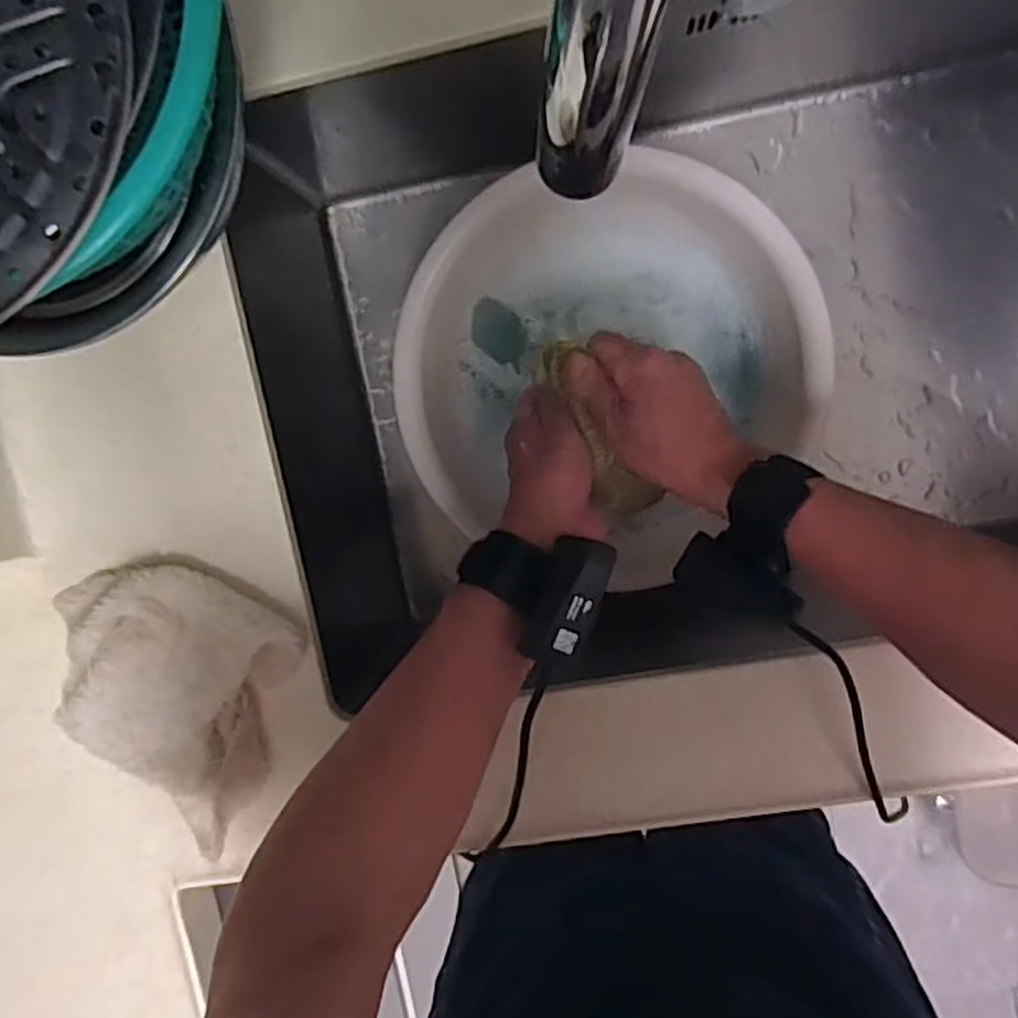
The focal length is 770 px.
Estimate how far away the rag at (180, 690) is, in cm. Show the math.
Opposite edges: (203, 564), (205, 857)
Physical span ≈ 18.8 cm
Apparent span = √((205 - 203)² + (857 - 564)²) = 293 px
Distance = focal length × physical span / apparent span = 770 × 18.8 / 293 = 49.4 cm
